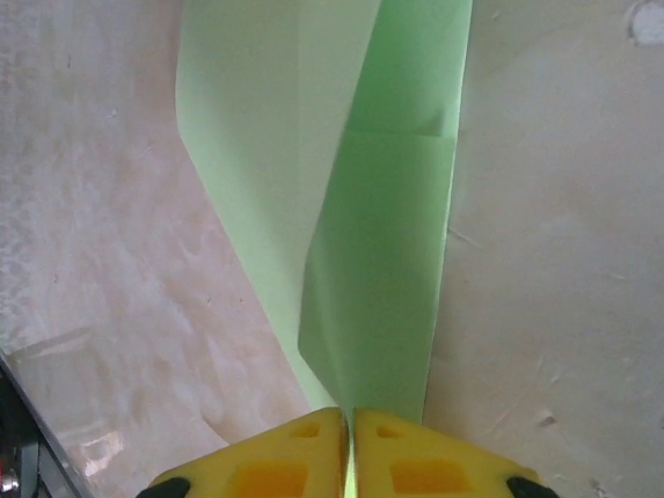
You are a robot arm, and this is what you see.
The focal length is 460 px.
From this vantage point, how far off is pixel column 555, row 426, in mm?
72
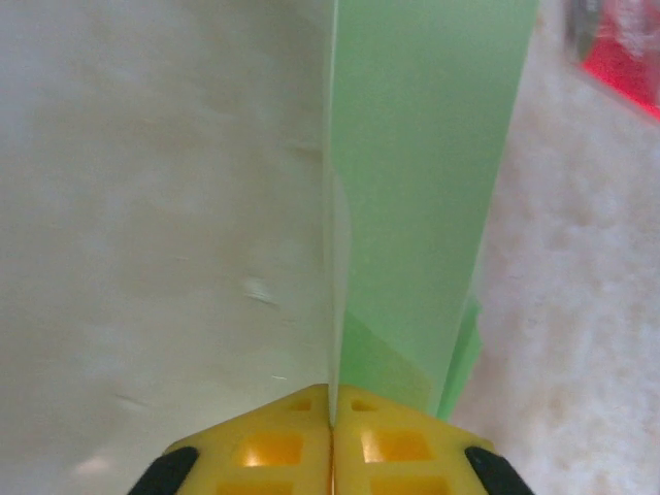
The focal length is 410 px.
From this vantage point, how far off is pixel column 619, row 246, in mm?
284
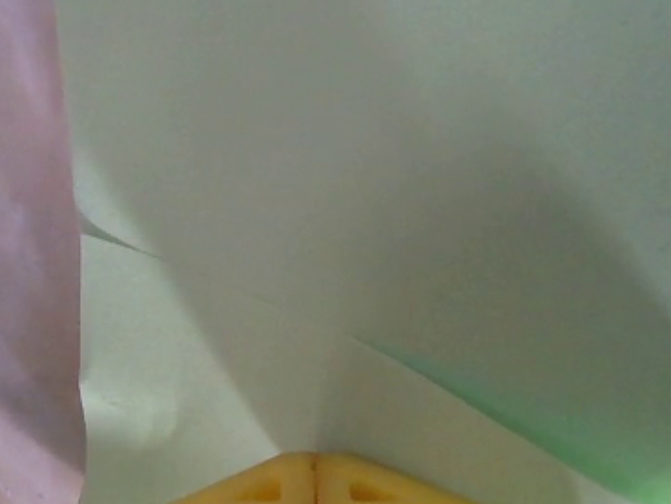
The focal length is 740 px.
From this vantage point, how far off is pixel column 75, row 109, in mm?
109
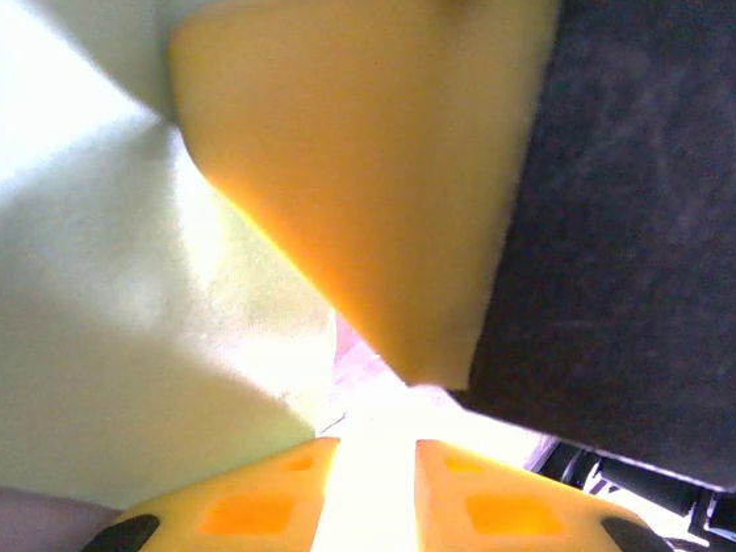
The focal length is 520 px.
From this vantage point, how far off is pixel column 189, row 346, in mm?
68
